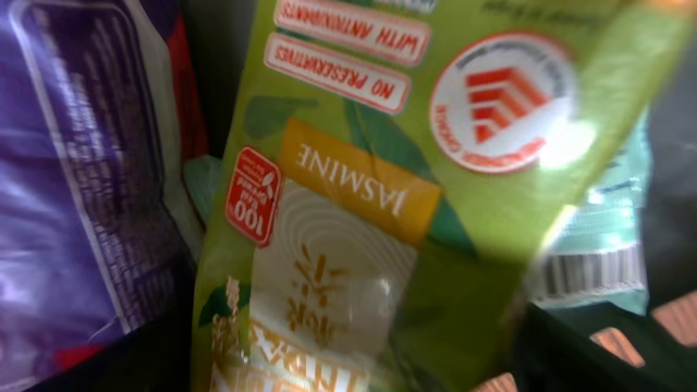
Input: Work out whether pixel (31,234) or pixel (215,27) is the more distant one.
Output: It's pixel (215,27).
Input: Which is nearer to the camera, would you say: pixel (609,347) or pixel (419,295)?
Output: The closer one is pixel (419,295).
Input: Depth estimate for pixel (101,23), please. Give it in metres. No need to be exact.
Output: 0.07 metres from the camera.
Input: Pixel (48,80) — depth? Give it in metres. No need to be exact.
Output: I'd estimate 0.06 metres.
